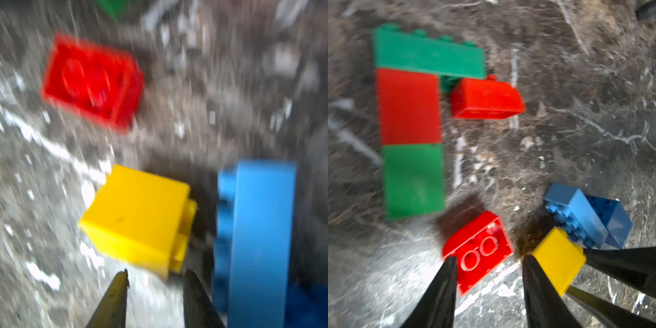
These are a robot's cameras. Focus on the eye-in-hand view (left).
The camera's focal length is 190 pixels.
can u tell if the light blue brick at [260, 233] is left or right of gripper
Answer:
Hmm, right.
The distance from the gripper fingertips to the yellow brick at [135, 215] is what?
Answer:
approx 4.0 cm
